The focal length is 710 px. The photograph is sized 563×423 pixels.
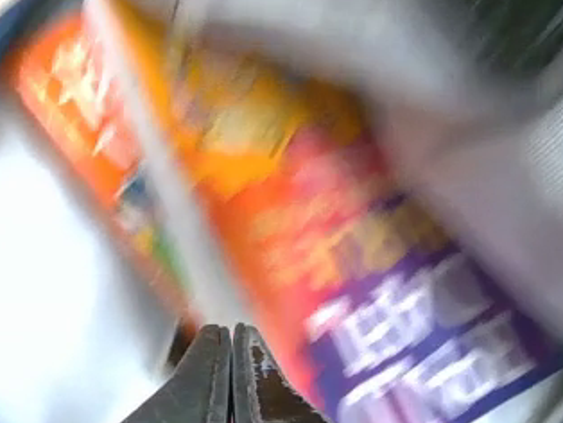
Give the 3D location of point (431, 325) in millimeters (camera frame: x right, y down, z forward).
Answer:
(52, 40, 254)

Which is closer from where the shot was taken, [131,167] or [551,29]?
[551,29]

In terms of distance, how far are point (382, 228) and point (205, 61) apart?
0.09 meters

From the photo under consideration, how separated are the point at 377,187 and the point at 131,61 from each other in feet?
0.33

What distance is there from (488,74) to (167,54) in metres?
0.13

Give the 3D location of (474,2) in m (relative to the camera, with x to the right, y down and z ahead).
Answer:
(0.037, -0.040, 0.142)

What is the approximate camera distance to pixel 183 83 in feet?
0.83

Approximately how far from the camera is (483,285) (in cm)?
26.3

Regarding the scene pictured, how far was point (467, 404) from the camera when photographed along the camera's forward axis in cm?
24.9

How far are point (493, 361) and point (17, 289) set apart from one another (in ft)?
0.59

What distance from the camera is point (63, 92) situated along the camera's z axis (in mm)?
258

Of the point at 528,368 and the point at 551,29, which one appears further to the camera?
the point at 528,368

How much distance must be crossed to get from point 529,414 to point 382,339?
129 millimetres

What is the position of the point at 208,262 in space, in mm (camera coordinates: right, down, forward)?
(-26, 18, 245)

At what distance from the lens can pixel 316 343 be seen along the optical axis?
0.24m

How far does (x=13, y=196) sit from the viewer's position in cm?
27.3

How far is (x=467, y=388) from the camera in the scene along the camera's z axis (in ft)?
0.82

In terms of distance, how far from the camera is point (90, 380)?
0.882 ft

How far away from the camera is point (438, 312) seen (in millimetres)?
256
